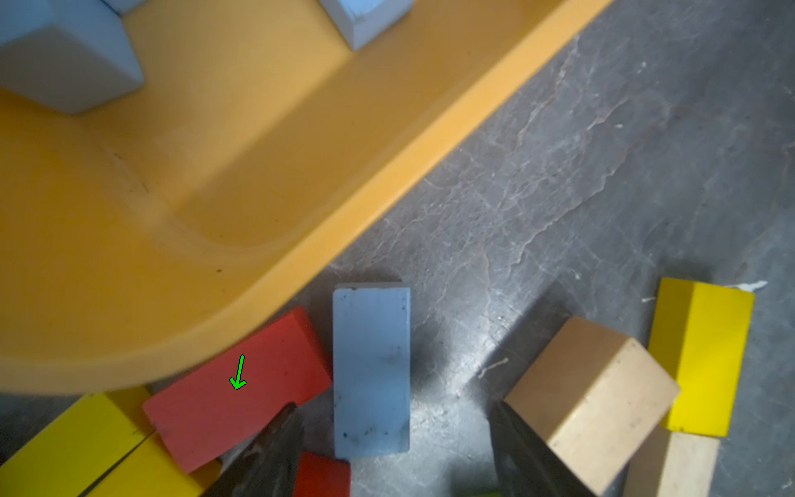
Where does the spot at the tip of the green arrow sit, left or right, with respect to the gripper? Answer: left
